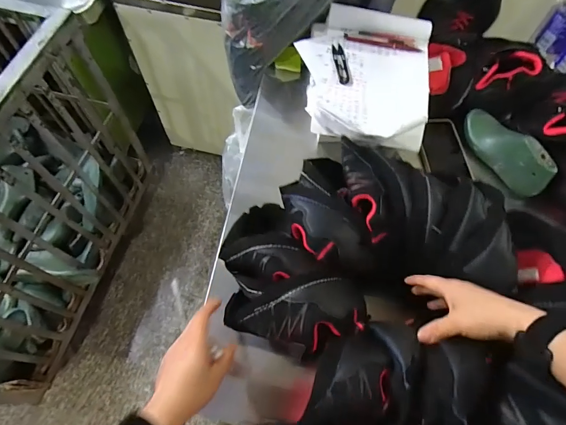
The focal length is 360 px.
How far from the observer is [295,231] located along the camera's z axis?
0.478 metres

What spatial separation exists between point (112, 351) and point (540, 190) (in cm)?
130.0

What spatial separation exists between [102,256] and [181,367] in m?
0.863

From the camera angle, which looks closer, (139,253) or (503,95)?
(503,95)

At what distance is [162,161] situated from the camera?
1.579 meters

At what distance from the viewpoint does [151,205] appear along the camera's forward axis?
147.3 cm

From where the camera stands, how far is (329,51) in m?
0.668

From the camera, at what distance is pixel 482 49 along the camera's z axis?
742 mm

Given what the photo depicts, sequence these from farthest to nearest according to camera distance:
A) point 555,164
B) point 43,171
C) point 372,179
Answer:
point 43,171
point 555,164
point 372,179

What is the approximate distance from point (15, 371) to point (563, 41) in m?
1.436

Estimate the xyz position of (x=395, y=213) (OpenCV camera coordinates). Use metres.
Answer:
(0.146, 0.002, 0.463)

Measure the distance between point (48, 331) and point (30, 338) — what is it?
61 mm

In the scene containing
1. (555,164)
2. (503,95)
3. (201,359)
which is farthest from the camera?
(503,95)

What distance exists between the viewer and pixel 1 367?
2.802 feet

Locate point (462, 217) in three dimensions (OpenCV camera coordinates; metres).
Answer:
(0.224, 0.006, 0.446)

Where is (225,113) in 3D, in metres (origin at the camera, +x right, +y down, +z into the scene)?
(-0.201, -0.348, 1.255)

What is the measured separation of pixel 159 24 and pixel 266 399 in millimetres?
981

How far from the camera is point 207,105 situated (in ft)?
4.116

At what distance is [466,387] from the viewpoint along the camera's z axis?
37.1cm

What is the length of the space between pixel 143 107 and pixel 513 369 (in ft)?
5.250

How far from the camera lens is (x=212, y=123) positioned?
1326 millimetres

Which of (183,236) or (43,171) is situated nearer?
(43,171)

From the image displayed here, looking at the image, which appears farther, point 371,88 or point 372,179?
point 371,88
